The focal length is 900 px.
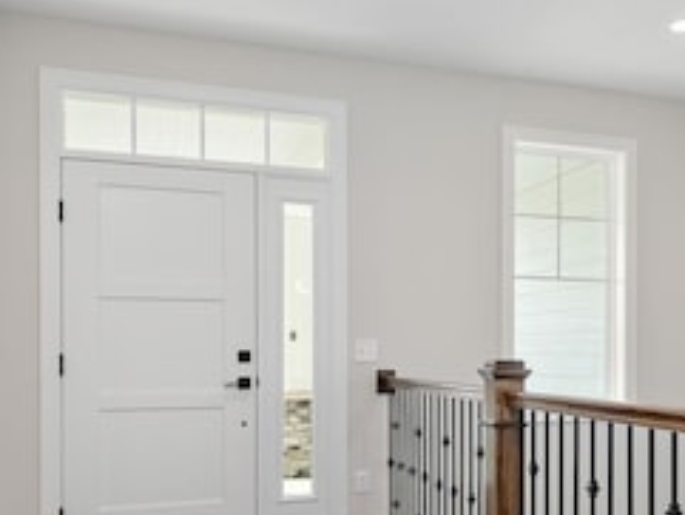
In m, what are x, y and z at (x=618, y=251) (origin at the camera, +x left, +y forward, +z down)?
(-1.68, 5.34, -0.05)

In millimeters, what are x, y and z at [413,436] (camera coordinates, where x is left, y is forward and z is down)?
(-374, 4656, 932)

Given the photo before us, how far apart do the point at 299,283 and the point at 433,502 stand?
139 cm

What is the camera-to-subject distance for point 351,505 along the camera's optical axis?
4.83 metres

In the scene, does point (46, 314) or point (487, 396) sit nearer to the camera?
point (487, 396)

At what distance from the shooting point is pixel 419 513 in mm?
4460

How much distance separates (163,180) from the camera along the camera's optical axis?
487 centimetres

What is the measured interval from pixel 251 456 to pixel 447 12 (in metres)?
2.41

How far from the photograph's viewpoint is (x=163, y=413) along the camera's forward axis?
4.74 meters

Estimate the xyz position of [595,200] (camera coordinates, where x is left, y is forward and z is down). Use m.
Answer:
(-1.56, 5.44, -0.36)

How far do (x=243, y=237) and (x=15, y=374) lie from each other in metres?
1.24

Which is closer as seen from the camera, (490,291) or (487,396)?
(487,396)

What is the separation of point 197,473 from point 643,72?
128 inches

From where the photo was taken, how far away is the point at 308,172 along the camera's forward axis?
5012 millimetres

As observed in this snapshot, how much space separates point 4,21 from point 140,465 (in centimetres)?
217

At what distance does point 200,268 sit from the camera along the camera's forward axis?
15.9 feet

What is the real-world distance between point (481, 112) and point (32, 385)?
2727 mm

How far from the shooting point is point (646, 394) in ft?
17.0

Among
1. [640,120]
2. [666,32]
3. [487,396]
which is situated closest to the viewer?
[487,396]

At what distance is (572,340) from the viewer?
17.3 ft

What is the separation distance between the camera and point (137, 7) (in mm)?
4626

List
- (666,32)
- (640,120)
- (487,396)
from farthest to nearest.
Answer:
(640,120)
(666,32)
(487,396)
